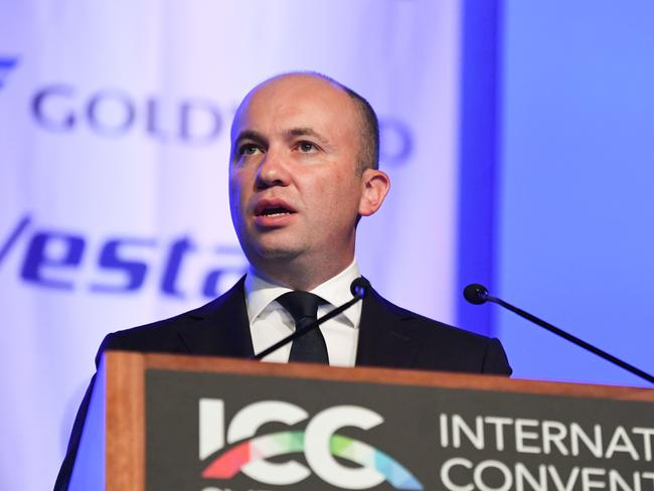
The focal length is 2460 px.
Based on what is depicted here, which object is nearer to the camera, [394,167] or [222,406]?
[222,406]

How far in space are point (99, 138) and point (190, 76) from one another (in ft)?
1.02

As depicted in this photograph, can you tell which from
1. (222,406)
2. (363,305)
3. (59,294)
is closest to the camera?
(222,406)

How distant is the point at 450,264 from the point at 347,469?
11.6 ft

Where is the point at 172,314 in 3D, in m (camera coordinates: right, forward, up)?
(-0.35, 5.52, -0.15)

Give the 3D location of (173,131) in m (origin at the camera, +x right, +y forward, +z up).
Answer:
(-0.36, 5.71, 0.27)

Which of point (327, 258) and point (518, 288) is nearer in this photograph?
point (327, 258)

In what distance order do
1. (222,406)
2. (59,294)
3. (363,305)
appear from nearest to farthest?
(222,406) < (363,305) < (59,294)

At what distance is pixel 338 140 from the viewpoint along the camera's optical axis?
4648mm

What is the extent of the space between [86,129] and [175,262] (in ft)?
1.26

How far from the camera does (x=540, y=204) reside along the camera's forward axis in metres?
6.20

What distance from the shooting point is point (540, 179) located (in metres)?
6.25

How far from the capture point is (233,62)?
235 inches

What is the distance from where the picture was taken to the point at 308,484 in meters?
2.50

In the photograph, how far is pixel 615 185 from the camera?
6.27 metres

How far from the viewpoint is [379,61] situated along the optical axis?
620 cm

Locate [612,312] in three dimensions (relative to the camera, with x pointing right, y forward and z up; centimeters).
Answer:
(71, 611, -17)

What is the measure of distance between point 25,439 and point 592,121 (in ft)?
6.21

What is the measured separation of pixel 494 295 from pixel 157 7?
1072 mm

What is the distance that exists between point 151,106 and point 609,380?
129 centimetres

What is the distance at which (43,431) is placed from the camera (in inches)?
205

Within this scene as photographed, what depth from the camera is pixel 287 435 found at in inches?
99.8

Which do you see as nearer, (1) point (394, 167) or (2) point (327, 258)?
(2) point (327, 258)
